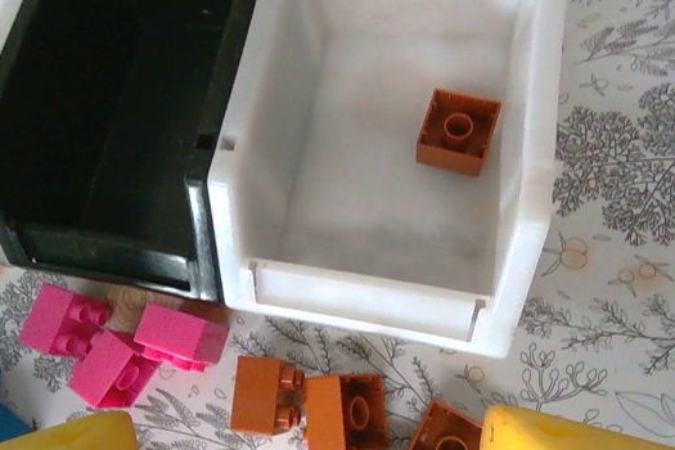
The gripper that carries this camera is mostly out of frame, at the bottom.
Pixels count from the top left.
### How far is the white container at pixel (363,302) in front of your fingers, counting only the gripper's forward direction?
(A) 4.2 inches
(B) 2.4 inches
(A) 4.2 inches

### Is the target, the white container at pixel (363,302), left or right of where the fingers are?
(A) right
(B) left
(A) right

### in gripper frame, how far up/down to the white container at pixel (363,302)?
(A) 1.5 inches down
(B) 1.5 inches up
(A) 1.5 inches down

